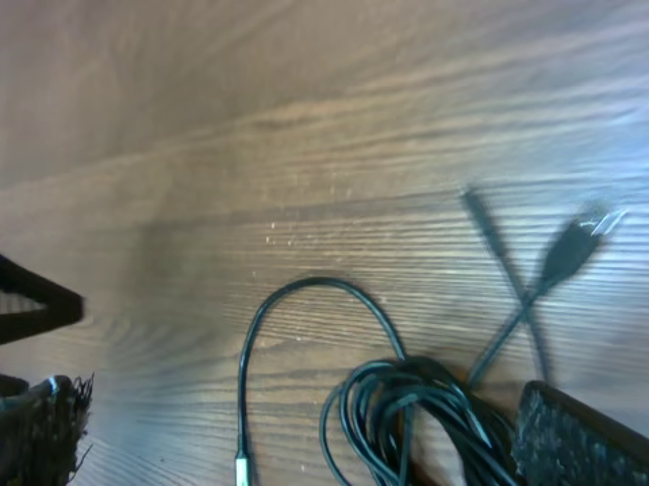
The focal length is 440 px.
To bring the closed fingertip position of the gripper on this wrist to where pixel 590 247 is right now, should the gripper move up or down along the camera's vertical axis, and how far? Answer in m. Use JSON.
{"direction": "up", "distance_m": 0.032}

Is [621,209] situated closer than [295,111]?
Yes

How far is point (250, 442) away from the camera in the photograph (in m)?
0.313

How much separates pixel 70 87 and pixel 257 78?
1.032 ft

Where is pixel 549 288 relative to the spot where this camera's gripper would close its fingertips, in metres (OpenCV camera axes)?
(0.110, -0.013, 0.114)

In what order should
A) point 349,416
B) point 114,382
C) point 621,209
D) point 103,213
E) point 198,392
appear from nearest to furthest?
1. point 621,209
2. point 349,416
3. point 198,392
4. point 114,382
5. point 103,213

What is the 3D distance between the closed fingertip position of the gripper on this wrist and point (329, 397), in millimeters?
192

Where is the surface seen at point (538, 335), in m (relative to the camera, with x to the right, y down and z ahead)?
(0.101, 0.044, 0.211)

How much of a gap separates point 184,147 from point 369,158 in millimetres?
184

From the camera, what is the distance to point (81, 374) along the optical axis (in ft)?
1.494

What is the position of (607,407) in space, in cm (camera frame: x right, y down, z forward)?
(12.3, 7.1, 19.4)

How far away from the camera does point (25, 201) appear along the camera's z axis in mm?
567

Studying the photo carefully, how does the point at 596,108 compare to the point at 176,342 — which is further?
the point at 176,342

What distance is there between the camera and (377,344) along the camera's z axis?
0.259 m

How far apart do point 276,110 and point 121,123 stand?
213 mm

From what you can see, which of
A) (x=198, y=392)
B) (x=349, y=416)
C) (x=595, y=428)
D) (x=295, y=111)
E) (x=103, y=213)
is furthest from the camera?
(x=103, y=213)

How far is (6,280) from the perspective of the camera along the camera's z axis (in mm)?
196

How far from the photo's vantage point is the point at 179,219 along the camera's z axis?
1.218 ft

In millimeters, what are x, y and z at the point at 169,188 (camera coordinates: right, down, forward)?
(-137, -48, 381)

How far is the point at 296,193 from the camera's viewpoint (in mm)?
298

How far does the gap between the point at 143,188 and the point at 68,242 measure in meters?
0.158

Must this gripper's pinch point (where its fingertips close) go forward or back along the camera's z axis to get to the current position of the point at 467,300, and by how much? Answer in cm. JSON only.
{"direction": "forward", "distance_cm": 13.6}

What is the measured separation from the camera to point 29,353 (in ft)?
1.755

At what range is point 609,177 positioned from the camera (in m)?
0.198

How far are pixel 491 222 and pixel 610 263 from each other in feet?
0.177

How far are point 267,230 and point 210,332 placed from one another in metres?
0.098

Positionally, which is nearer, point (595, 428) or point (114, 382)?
point (595, 428)
